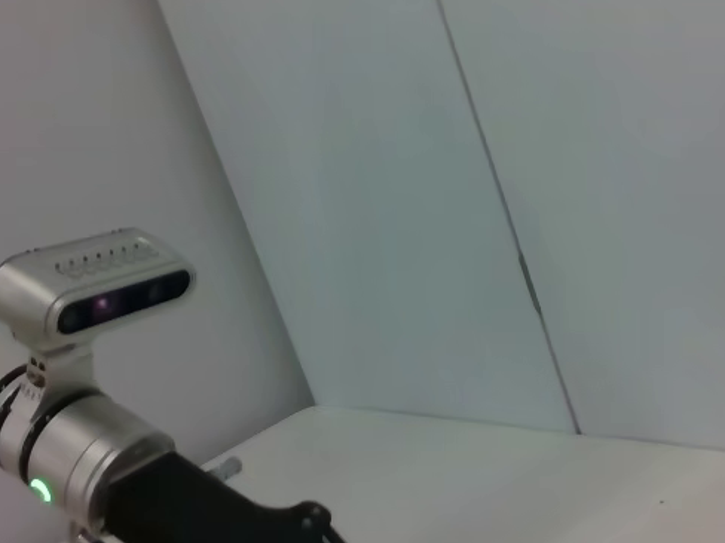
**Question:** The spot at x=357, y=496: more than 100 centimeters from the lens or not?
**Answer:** No

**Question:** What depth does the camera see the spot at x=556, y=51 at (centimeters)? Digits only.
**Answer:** 62.8

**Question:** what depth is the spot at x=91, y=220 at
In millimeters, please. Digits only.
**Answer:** 949

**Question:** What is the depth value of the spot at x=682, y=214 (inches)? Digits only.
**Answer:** 23.6

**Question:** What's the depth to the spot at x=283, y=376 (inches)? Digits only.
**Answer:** 42.7

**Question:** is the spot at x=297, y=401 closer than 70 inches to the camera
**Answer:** Yes

